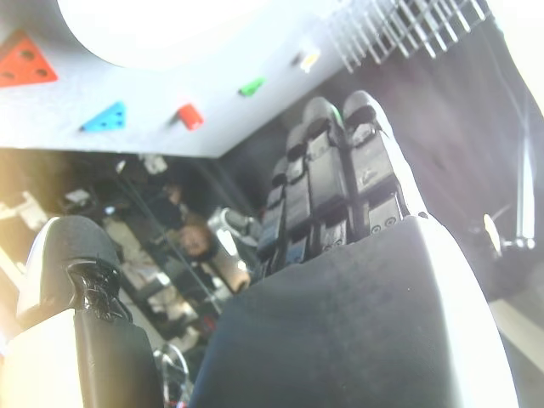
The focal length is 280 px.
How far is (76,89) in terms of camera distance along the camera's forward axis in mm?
260

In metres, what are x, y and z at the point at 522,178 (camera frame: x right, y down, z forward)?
(0.469, -0.078, 0.560)

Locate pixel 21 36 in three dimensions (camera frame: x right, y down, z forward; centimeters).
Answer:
(-18.2, -12.2, 18.0)

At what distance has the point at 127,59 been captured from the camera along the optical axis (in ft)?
0.87

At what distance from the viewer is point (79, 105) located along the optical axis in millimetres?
283

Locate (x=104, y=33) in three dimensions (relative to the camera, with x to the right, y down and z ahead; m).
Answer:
(-0.152, -0.150, 0.224)

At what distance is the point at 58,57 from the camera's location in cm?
21.5

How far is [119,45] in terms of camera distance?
244mm

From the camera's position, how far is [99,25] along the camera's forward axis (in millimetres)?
213

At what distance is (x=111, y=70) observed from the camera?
268mm

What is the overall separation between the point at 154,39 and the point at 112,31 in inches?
1.85

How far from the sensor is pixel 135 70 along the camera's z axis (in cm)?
28.9

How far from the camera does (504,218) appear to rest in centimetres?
55.7

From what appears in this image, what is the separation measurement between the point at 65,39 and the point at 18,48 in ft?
0.12
